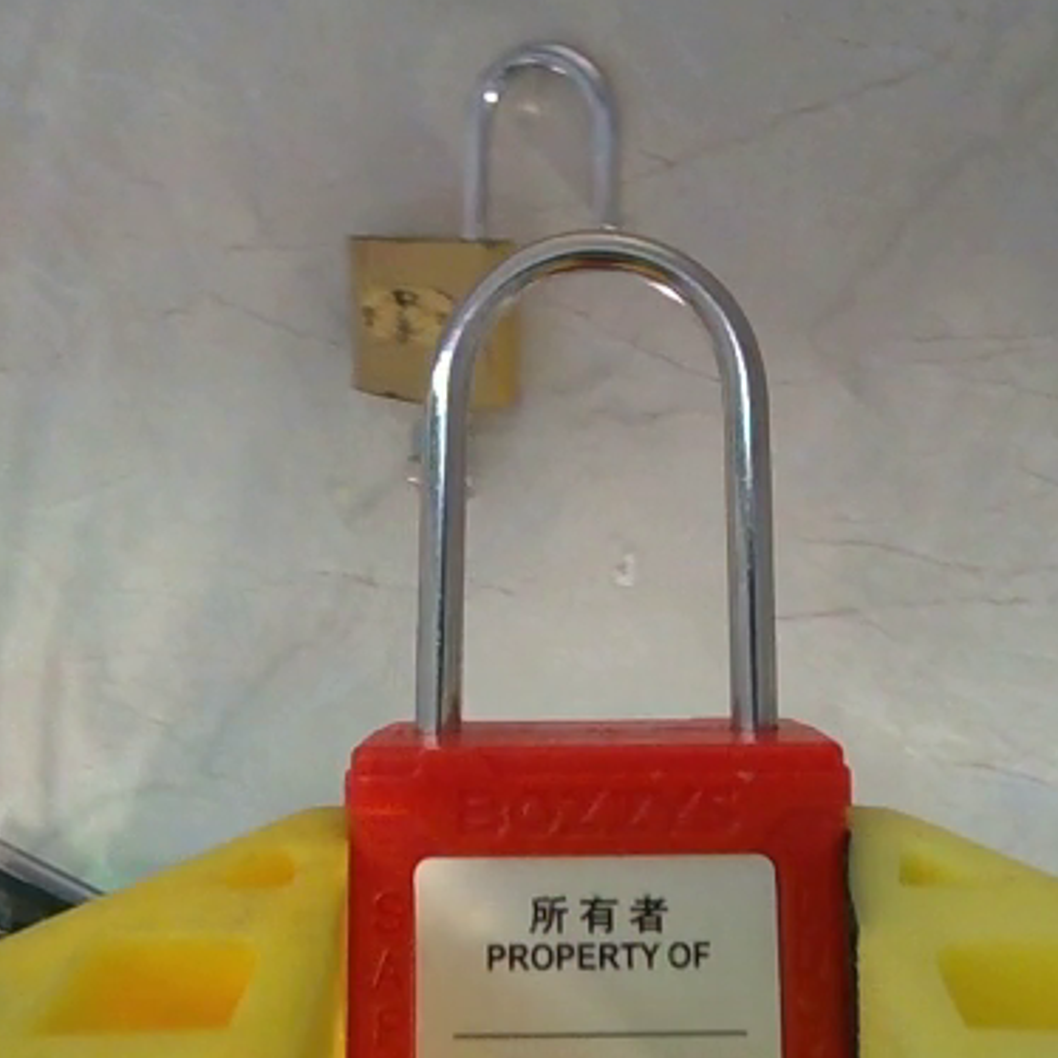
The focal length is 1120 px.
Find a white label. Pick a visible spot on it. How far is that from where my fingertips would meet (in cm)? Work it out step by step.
Where the fingertips would meet: pixel (592, 875), depth ≈ 9.3 cm
White label: pixel (598, 991), depth ≈ 8.1 cm
Forward = object depth - fingertip depth = 8.1 - 9.3 = -1.2 cm
Right of the fingertips ≈ 0.0 cm
Down from the fingertips ≈ 0.4 cm
Total distance = sqrt(forward^2 + right^2 + down^2) = sqrt((-1.2)^2 + 0.0^2 + 0.4^2) = 1.3 cm
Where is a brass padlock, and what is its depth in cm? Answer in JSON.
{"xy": [408, 281], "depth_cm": 26.2}
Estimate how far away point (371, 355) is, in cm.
27.5
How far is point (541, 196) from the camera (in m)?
0.26
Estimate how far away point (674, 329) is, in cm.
24.1
